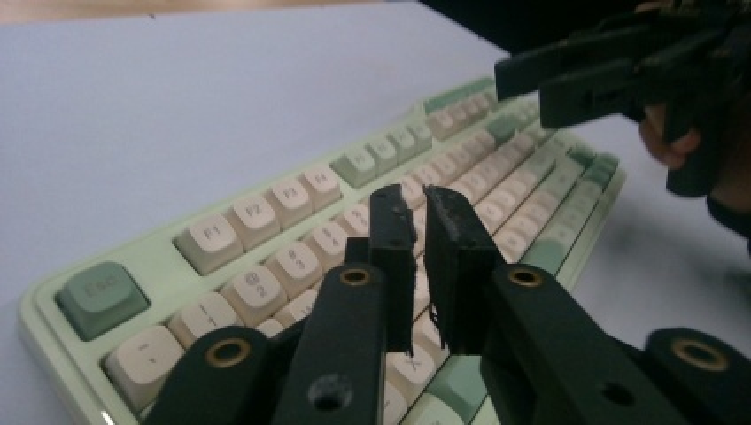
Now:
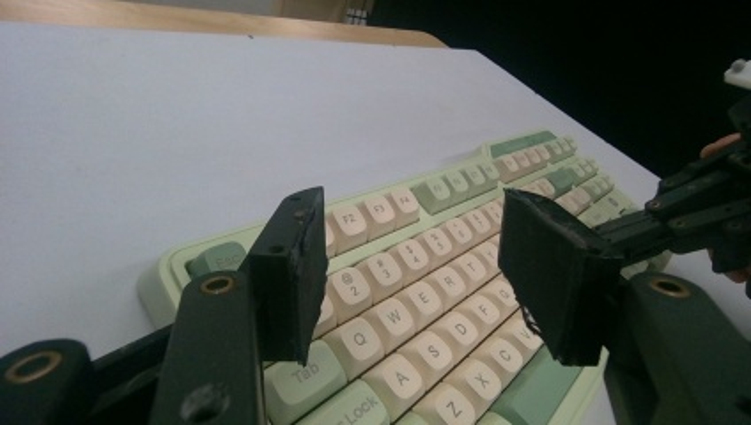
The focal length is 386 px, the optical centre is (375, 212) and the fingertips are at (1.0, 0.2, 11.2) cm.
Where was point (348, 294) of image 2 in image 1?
[253, 296]
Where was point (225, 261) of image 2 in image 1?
[96, 286]
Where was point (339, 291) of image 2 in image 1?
[242, 294]
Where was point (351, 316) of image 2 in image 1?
[261, 318]
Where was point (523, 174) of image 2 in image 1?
[460, 127]
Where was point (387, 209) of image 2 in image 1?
[299, 192]
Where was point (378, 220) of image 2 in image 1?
[289, 206]
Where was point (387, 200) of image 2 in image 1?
[299, 183]
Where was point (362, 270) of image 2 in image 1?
[270, 265]
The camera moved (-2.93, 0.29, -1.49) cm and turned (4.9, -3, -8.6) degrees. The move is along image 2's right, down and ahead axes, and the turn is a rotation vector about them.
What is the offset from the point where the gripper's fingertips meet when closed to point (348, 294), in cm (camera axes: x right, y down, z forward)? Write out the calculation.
Match in image 1: (253, 296)
Lens distortion: small
Without the rotation = (253, 296) rotated by (-4.9, 3, 8.6) degrees = (259, 312)
Parallax in x = 259 - 348 = -89 px
Pixels from centre = 259 - 375 = -116 px
Depth = (focal length * move right - pixels from centre * move ahead) / parallax = (386 * (-2.93) - (-116) * (-1.49)) / (-89) = (-1130.98 - 172.84) / (-89) = -1303.82 / (-89) = 14.6 cm
Right of the camera = (x - centre x) * depth / focal length = (348 - 375) * 14.6 / 386 = -1.0 cm
Down from the camera = (y - centre y) * depth / focal length = (294 - 212) * 14.6 / 386 = 3.1 cm
Offset = (right, down, depth) - fingertips = (-1.0, 3.1, 14.6) - (1.0, 0.2, 11.2) = (-2.0, 2.9, 3.4) cm
Between the fingers? no
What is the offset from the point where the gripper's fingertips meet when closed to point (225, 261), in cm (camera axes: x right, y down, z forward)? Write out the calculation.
Match in image 1: (96, 286)
Lens distortion: small
Without the rotation = (96, 286) rotated by (-4.9, 3, 8.6) degrees = (112, 277)
Parallax in x = 112 - 225 = -113 px
Pixels from centre = 112 - 375 = -263 px
Depth = (focal length * move right - pixels from centre * move ahead) / parallax = (386 * (-2.93) - (-263) * (-1.49)) / (-113) = (-1130.98 - 391.87) / (-113) = -1522.85 / (-113) = 13.5 cm
Right of the camera = (x - centre x) * depth / focal length = (225 - 375) * 13.5 / 386 = -5.2 cm
Down from the camera = (y - centre y) * depth / focal length = (261 - 212) * 13.5 / 386 = 1.7 cm
Offset = (right, down, depth) - fingertips = (-5.2, 1.7, 13.5) - (1.0, 0.2, 11.2) = (-6.2, 1.5, 2.3) cm
Between the fingers? no
